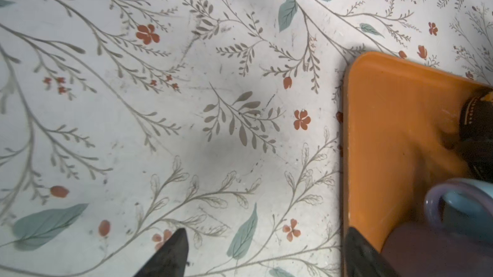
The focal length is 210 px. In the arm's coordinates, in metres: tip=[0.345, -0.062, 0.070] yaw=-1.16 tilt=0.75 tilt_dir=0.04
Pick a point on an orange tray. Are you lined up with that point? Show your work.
Orange tray: pixel (404, 100)
Where the gripper would land if lowered straight down: (237, 216)
Error right in the image ~ 0.170 m
Error up in the image ~ 0.094 m
Image right, in the arm's axes = (cos(yaw), sin(yaw)) = (cos(-1.16), sin(-1.16)) = (0.399, -0.917)
Image up, in the arm's axes = (-sin(yaw), cos(yaw)) = (0.917, 0.399)
Move = error right * image right + error up * image up = 0.170 * (0.399, -0.917) + 0.094 * (0.917, 0.399) = (0.154, -0.118) m
Target = tip + move = (0.345, -0.062) + (0.154, -0.118) = (0.499, -0.180) m
Length of the move = sqrt(0.154**2 + (-0.118)**2) = 0.194 m
Lined up (within 0.02 m)? 0.194 >= 0.02, so no
